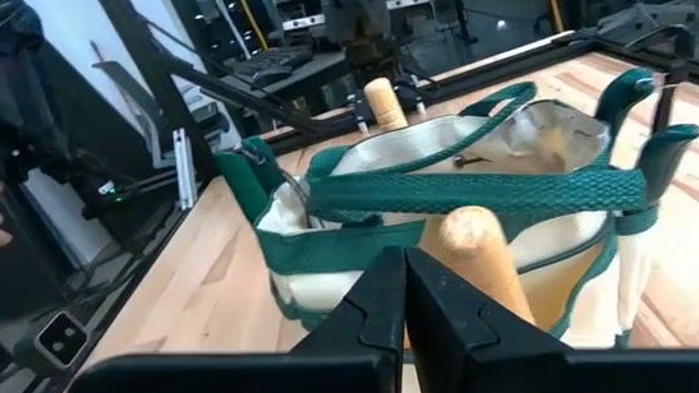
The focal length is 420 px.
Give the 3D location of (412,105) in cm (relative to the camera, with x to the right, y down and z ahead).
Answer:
(10.7, -15.5, 69.4)

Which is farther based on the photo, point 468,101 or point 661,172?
point 468,101

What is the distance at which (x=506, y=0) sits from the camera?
11.727 ft

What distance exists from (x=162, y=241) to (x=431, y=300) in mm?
615

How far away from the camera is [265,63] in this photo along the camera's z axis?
1293 mm

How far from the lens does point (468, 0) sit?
3.66 meters

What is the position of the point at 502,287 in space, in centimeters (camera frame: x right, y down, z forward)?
(4.9, 2.9, 12.9)

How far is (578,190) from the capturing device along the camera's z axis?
0.410 feet

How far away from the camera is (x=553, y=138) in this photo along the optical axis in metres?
0.20

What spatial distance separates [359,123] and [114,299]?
448 millimetres

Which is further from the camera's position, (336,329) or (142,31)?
(142,31)

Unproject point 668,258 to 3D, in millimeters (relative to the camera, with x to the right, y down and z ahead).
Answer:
(223, 43, 276)

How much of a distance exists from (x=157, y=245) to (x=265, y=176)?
43.5 centimetres

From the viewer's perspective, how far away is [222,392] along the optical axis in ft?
0.12

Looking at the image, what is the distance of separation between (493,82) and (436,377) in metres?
0.71

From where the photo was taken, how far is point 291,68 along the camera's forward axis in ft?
3.97

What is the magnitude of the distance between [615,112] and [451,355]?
16.3 centimetres

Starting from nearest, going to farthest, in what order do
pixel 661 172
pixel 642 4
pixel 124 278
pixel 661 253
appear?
pixel 661 172, pixel 661 253, pixel 124 278, pixel 642 4

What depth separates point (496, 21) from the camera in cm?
361.1

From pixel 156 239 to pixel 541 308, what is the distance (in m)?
0.58

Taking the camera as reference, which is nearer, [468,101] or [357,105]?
[468,101]

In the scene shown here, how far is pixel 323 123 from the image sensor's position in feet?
2.50

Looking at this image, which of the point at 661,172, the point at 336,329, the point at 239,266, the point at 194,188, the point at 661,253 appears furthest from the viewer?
the point at 194,188
